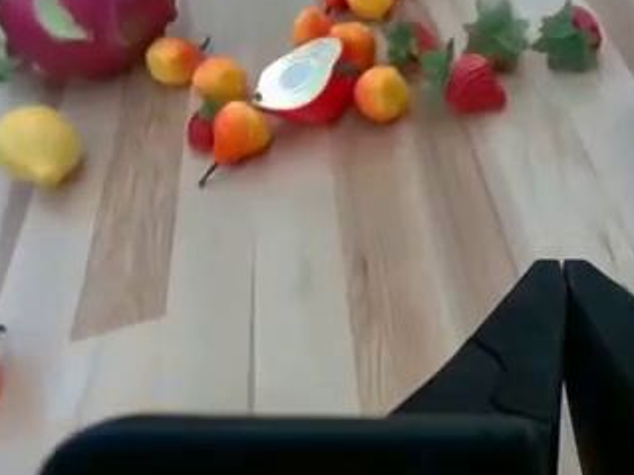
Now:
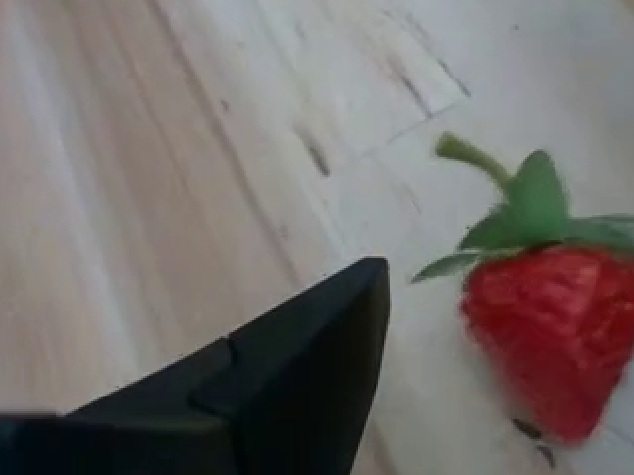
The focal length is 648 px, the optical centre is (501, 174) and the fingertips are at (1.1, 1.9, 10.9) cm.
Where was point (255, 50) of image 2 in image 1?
[531, 214]
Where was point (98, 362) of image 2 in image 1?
[440, 346]
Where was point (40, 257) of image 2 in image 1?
[417, 293]
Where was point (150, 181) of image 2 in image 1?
[472, 271]
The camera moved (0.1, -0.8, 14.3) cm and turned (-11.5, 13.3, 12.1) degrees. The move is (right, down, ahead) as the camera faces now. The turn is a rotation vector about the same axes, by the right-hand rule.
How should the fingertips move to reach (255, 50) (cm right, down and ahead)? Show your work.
Match in image 1: (531, 214)
Lens distortion: small
With the camera's turn undone = (531, 214) rotated by (11.5, -13.3, -12.1) degrees = (373, 92)
Disparity in x = 373 − 255 = 118 px
Pixels from centre = 373 − 501 = -128 px
Depth = (focal length × move right − pixels from centre × move ahead) ÷ disparity = (648 × 0.1 − (-128) × 14.3) ÷ 118 = (64.8 − (-1830.4)) ÷ 118 = 1895.2 ÷ 118 = 16.1 cm
Right of the camera = (x − centre x) × depth ÷ focal length = (255 − 501) × 16.1 ÷ 648 = -6.1 cm
Down from the camera = (y − centre y) × depth ÷ focal length = (50 − 174) × 16.1 ÷ 648 = -3.1 cm
From the fingertips = (right, down, depth) − fingertips = (-6.1, -3.1, 16.1) − (1.1, 1.9, 10.9) = (-7.2, -5.0, 5.2) cm
Between the fingers? no
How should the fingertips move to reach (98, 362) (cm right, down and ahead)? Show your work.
Match in image 1: (440, 346)
Lens distortion: small
With the camera's turn undone = (440, 346) rotated by (11.5, -13.3, -12.1) degrees = (313, 242)
Disparity in x = 313 − 98 = 215 px
Pixels from centre = 313 − 501 = -188 px
Depth = (focal length × move right − pixels from centre × move ahead) ÷ disparity = (648 × 0.1 − (-188) × 14.3) ÷ 215 = (64.8 − (-2688.4)) ÷ 215 = 2753.2 ÷ 215 = 12.8 cm
Right of the camera ≈ -8.1 cm
Down from the camera ≈ 3.8 cm
From the fingertips = (right, down, depth) − fingertips = (-8.1, 3.8, 12.8) − (1.1, 1.9, 10.9) = (-9.2, 1.9, 1.9) cm
Between the fingers? no
